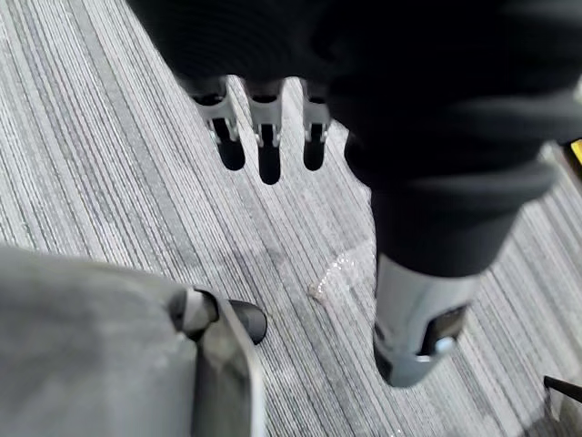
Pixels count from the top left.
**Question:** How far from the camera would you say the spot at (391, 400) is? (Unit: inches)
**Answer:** Approx. 16.6 inches.

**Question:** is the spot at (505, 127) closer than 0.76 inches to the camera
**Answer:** No.

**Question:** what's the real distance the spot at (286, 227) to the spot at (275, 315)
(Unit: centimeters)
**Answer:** Approx. 13.7 centimeters.

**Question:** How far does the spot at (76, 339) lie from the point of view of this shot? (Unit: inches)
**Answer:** Approx. 5.4 inches.

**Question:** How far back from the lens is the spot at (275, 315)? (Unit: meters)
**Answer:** Approx. 0.397 meters.

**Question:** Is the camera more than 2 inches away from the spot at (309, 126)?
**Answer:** Yes.

